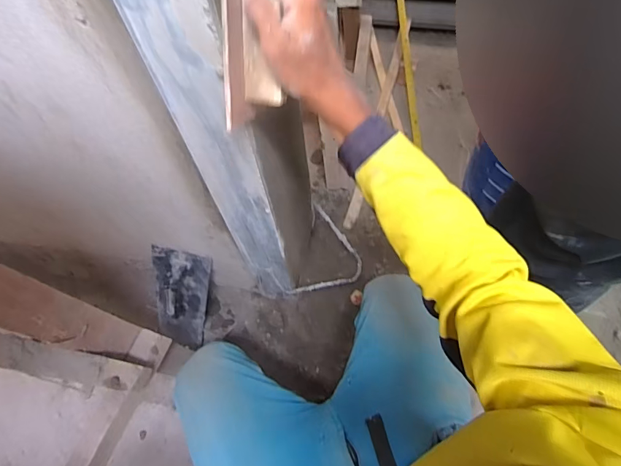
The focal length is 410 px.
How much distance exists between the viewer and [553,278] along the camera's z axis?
0.637 m

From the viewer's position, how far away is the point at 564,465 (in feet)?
0.733

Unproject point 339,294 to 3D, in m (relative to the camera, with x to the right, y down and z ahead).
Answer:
(0.066, 0.141, 0.935)

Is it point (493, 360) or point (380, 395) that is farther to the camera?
point (380, 395)

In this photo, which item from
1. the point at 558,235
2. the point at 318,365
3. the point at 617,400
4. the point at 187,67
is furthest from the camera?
the point at 318,365

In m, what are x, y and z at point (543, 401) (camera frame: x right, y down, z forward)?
(0.159, 0.115, 0.274)

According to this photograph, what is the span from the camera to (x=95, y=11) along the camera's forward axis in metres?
0.352

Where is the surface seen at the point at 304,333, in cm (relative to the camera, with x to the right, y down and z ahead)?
(-1.4, 22.9, 93.5)

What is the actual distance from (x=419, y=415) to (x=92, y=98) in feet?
1.941

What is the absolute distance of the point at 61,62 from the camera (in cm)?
41.1

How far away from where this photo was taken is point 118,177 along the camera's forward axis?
1.944 feet

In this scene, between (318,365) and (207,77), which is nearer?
(207,77)

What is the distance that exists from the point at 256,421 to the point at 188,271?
0.321 meters

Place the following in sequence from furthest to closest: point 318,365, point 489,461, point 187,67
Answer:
point 318,365
point 187,67
point 489,461

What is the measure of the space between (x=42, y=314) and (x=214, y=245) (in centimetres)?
29.0

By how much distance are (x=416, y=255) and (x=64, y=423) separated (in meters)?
0.878

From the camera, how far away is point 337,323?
36.59 inches

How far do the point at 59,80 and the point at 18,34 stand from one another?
0.054 m

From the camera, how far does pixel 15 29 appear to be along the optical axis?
1.262 feet

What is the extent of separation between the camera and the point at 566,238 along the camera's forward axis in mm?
606

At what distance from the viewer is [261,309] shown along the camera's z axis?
95.5 centimetres

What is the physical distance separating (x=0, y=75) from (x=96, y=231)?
1.421ft

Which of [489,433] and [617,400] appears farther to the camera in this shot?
[489,433]
